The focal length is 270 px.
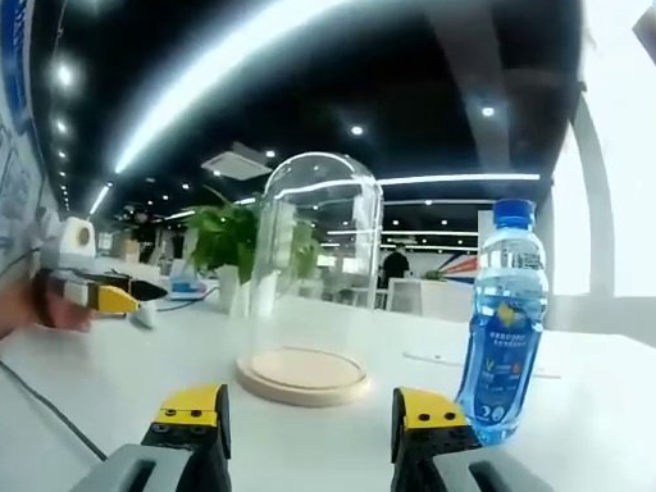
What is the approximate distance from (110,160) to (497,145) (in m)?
6.17

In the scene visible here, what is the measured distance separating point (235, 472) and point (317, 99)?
3154 mm

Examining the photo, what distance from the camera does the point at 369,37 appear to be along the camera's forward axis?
1817mm

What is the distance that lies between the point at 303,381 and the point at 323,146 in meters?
3.73

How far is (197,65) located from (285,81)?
93.8cm

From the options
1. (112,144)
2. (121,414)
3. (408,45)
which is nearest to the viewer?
(121,414)

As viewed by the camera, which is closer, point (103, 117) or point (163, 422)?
point (163, 422)

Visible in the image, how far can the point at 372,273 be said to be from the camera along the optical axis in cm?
29.3

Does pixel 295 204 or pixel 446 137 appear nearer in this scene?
pixel 295 204

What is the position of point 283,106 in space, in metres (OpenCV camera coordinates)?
(-0.501, -1.648, 2.862)

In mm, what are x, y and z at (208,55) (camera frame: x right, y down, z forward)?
(-1116, -1859, 1936)

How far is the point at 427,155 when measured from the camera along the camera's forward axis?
352.9cm

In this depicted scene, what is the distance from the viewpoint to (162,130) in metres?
3.13

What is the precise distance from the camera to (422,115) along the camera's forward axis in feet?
9.02

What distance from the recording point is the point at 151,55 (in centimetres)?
176.3

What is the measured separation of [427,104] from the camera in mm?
2550

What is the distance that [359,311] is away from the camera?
0.29m

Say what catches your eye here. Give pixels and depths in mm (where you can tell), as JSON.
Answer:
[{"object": "white table", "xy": [611, 418]}, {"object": "clear glass dome cover", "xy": [317, 258]}, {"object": "potted plant", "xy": [224, 244], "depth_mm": 576}, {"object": "blue Mizone bottle", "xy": [505, 322], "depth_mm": 161}]
